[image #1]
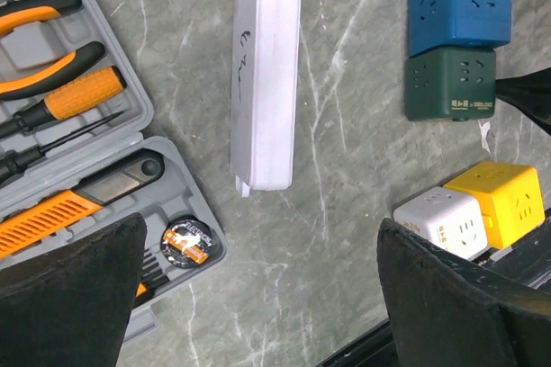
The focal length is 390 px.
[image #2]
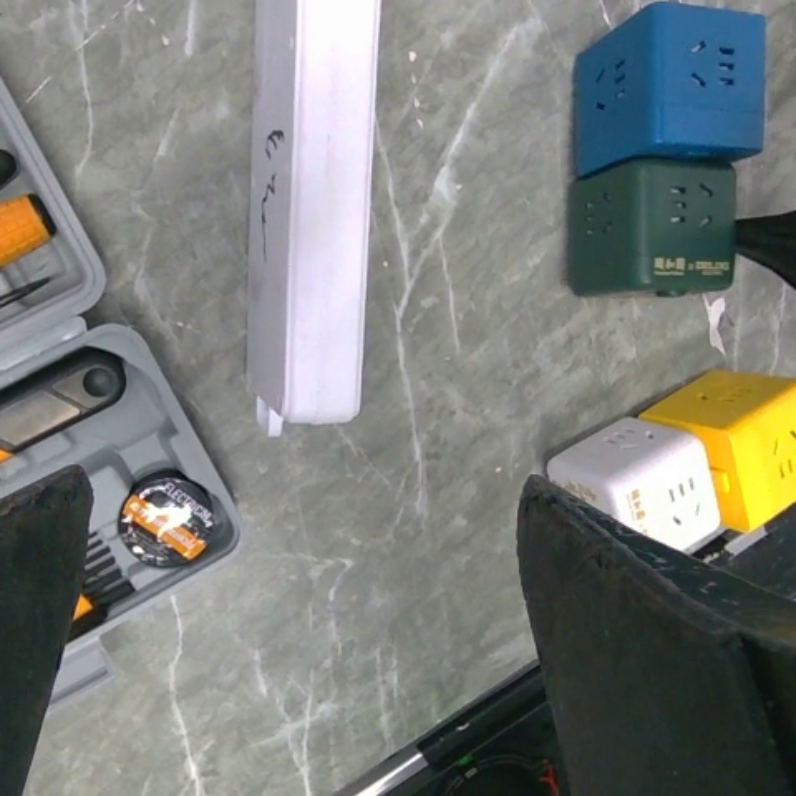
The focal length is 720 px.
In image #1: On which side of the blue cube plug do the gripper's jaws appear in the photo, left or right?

Left

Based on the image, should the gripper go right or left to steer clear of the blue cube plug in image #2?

Left

